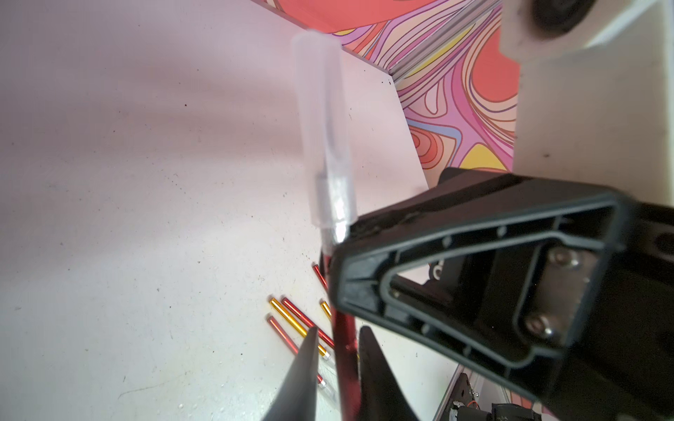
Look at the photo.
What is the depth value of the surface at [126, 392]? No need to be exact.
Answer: 17 cm
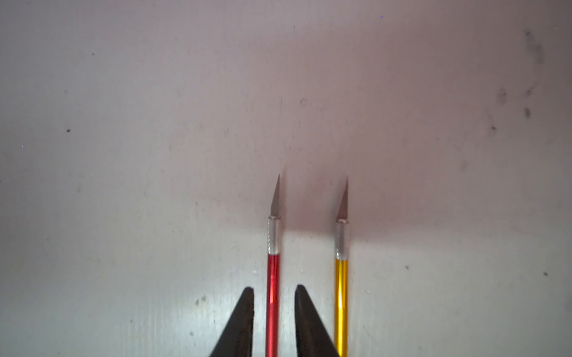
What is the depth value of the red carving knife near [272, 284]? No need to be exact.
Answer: 13 cm
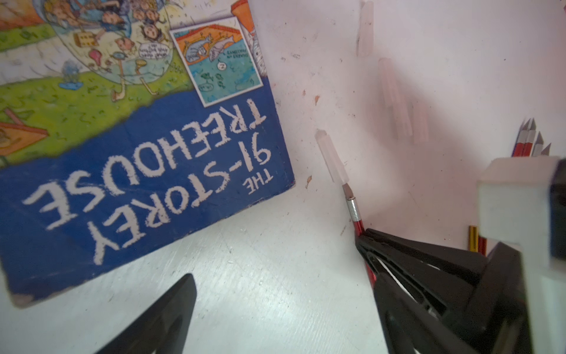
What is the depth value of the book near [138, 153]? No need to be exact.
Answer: 9 cm
